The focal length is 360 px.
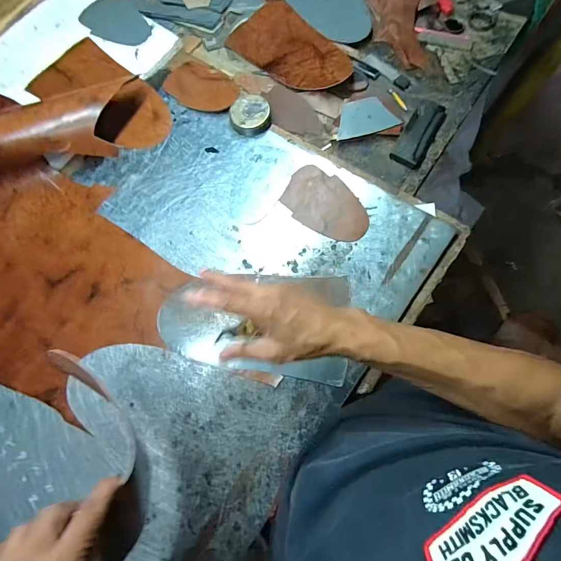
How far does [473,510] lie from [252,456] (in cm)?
34.8

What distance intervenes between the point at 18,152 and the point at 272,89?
469mm

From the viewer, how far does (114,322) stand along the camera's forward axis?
1.898 feet

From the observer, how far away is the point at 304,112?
0.696m

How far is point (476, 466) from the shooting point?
253 mm

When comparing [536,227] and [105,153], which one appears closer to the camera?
[105,153]

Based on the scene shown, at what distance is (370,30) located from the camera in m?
0.769

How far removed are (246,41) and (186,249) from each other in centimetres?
50.7

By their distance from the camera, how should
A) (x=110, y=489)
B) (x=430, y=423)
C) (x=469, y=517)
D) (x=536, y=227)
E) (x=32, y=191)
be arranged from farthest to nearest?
(x=536, y=227), (x=32, y=191), (x=430, y=423), (x=110, y=489), (x=469, y=517)

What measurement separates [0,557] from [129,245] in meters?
0.437

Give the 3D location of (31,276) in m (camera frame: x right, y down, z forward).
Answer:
(-0.420, -0.008, 0.608)

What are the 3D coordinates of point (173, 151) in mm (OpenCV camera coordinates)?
(-204, -245, 675)

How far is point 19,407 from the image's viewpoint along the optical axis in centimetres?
54.7

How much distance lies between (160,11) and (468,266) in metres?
1.287

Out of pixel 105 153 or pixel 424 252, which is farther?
pixel 105 153

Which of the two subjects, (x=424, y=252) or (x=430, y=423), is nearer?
(x=430, y=423)

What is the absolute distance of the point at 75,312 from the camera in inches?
23.22

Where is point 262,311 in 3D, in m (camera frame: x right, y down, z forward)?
(-0.017, 0.030, 0.348)

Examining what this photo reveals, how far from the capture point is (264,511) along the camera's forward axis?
48.1cm

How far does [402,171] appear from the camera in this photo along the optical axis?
64.7cm

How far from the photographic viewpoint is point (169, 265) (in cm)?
59.5

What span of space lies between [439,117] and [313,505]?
26.83 inches

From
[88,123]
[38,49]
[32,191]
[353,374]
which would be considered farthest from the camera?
[38,49]
